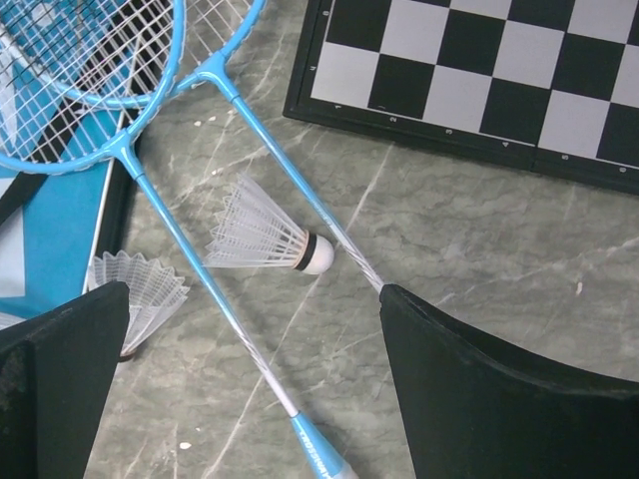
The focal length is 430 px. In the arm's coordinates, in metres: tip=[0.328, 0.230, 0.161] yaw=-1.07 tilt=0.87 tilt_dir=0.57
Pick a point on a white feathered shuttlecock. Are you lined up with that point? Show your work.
White feathered shuttlecock: at (262, 239)
Spot straight below the gripper: (278, 266)
Error right in the picture: about -0.008 m
Error up in the picture: about 0.017 m
Picture right, in the arm's axes = (cos(yaw), sin(yaw)) = (cos(-1.07), sin(-1.07)) = (0.480, -0.877)
Picture up, in the arm's axes = (-sin(yaw), cos(yaw)) = (0.877, 0.480)
Move = error right * picture right + error up * picture up = -0.008 * (0.480, -0.877) + 0.017 * (0.877, 0.480) = (0.011, 0.015) m
New position = tip + move = (0.328, 0.230) + (0.011, 0.015) = (0.339, 0.245) m
Length of the move = sqrt(0.011^2 + 0.015^2) = 0.019 m
Lined up (within 0.02 m)? 0.019 < 0.02, so yes
